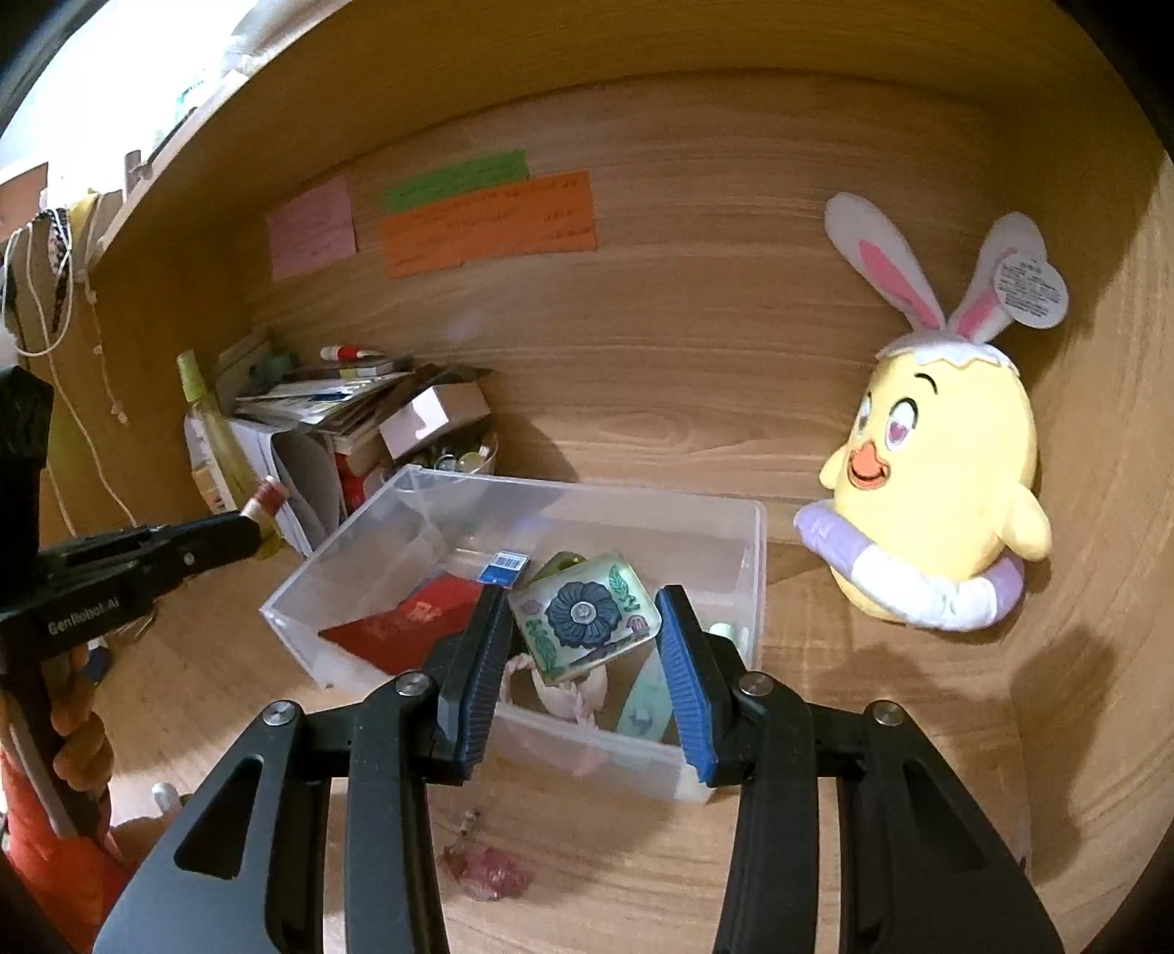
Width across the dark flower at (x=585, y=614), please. My estimate is 18 millimetres.
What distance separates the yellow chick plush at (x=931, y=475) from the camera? Around 178 millimetres.
